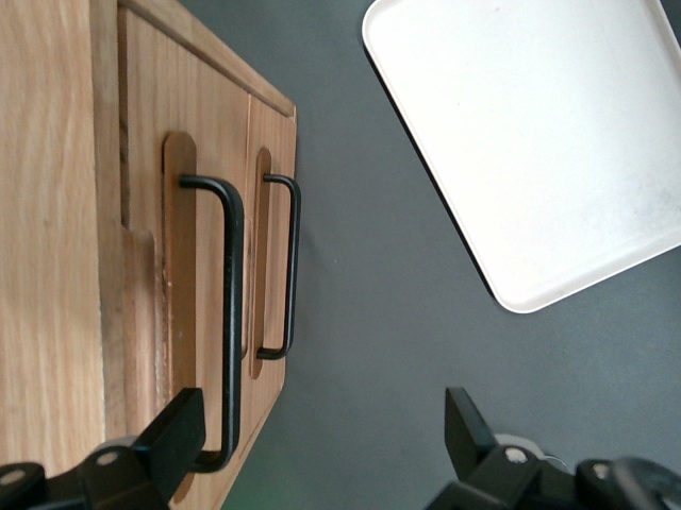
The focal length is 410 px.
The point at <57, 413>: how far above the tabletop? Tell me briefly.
Relative to the tabletop, the height of the point at <57, 413> is 0.344m.
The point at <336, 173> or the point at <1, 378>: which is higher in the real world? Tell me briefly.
The one that's higher is the point at <1, 378>.
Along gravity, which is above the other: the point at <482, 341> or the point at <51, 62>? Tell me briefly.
The one that's higher is the point at <51, 62>.
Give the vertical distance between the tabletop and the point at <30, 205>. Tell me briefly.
Relative to the tabletop, the height of the point at <30, 205> is 0.343m.
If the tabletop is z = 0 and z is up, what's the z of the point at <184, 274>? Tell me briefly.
The point at <184, 274> is 0.283m above the tabletop.
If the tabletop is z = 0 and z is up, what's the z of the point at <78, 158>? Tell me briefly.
Measured up from the tabletop, the point at <78, 158> is at 0.343m.
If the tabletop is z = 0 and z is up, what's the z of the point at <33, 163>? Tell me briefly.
Measured up from the tabletop, the point at <33, 163> is at 0.343m.
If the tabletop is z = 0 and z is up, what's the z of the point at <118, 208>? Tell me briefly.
Relative to the tabletop, the height of the point at <118, 208> is 0.331m.
